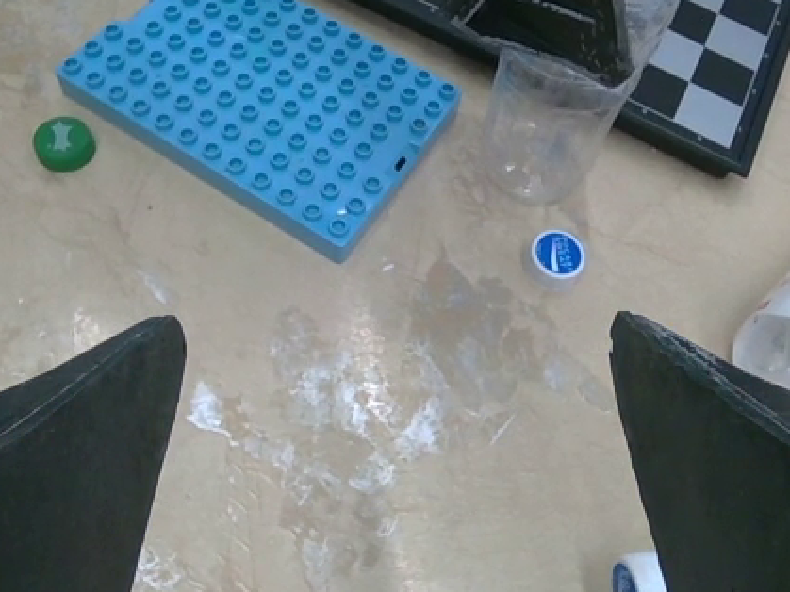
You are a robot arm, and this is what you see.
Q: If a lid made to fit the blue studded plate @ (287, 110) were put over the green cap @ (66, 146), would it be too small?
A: no
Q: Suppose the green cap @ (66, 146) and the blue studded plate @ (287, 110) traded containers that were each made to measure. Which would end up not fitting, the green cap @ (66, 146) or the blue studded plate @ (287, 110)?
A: the blue studded plate
